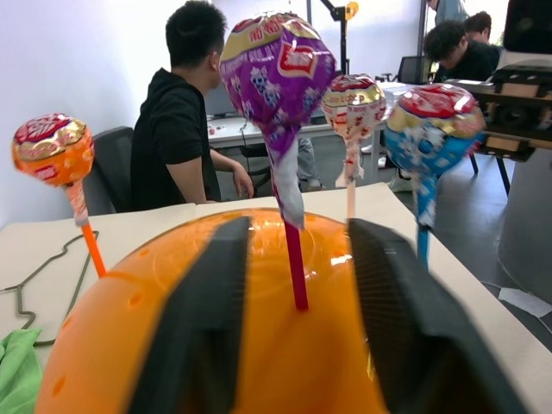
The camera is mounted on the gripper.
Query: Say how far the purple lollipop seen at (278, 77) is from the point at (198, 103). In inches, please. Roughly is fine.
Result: 43 in
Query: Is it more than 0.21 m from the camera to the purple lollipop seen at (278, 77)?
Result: Nope
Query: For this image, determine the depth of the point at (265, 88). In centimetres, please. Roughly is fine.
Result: 10 cm
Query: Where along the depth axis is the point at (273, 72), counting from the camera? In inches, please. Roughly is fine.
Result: 4 in
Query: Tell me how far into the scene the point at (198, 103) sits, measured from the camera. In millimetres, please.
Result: 1105 mm
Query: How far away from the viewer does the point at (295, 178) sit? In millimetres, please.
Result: 99 mm
